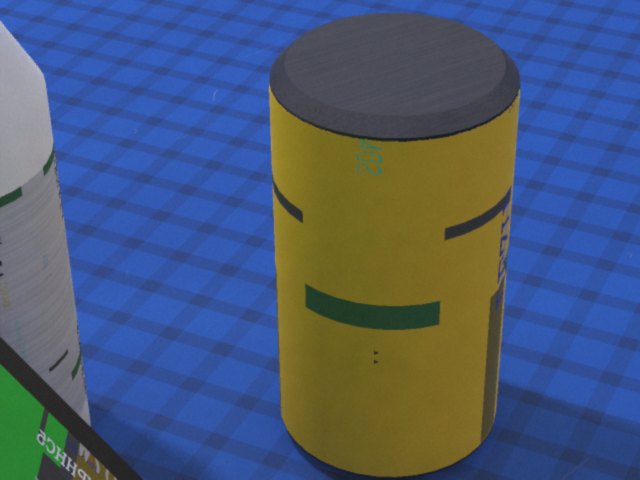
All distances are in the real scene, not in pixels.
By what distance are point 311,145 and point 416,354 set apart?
0.07m

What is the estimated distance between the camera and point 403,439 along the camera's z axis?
412 mm

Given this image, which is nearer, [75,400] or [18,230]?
[18,230]

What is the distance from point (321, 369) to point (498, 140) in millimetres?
84

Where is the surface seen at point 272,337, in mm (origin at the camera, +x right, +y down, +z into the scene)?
(-16, 32, 482)

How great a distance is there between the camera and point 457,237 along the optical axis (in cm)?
37.8

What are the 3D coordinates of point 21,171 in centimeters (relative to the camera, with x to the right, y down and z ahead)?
(-7.6, -1.7, 36.9)

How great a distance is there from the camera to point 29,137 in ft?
1.21

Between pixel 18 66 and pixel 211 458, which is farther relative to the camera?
pixel 211 458

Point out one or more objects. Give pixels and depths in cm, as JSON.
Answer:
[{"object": "can", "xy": [391, 238], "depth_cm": 37.3}]

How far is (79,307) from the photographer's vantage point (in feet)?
1.63

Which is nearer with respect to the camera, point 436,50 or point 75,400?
point 436,50

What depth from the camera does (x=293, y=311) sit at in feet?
1.33

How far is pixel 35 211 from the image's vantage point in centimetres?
37.9

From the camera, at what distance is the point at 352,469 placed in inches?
16.59

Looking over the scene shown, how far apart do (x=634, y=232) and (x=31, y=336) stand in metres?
0.24

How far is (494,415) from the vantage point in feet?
1.44

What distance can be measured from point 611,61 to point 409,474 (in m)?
0.28
